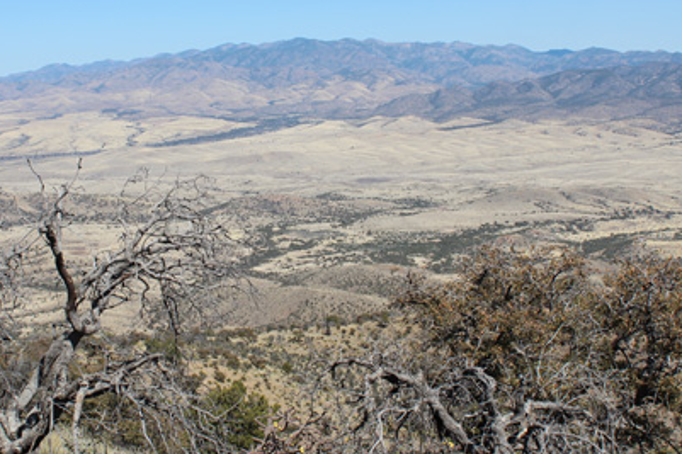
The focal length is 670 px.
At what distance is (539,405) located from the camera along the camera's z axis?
6.71 meters

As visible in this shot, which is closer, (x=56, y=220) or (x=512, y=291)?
(x=56, y=220)

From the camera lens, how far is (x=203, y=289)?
6759 millimetres

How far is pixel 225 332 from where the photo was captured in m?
28.1

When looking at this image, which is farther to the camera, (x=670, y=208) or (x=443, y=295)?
(x=670, y=208)

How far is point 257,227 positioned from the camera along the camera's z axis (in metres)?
71.7

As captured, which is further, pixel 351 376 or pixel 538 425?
pixel 351 376

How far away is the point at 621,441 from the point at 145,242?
9434mm

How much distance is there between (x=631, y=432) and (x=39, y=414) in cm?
1037

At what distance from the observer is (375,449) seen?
6.13m

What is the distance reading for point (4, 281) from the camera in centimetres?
629

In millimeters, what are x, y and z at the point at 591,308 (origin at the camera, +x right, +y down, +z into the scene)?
(5066, 1646, 14083)

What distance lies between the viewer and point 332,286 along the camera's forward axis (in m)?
42.9

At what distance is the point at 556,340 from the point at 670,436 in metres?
4.43

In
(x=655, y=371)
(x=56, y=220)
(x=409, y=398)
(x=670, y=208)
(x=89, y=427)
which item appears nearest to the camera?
(x=56, y=220)

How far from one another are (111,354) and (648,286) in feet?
35.6

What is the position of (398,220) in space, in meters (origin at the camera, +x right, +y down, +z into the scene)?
(6.37, -0.80, 75.22)

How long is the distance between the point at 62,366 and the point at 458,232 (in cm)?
6174

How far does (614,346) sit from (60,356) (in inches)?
425

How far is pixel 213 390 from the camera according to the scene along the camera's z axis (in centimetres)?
1641

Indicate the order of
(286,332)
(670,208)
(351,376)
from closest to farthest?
(351,376) → (286,332) → (670,208)

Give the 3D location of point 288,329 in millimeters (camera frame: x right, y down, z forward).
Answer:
(-2306, 4385, 28977)

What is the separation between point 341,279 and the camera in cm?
4436
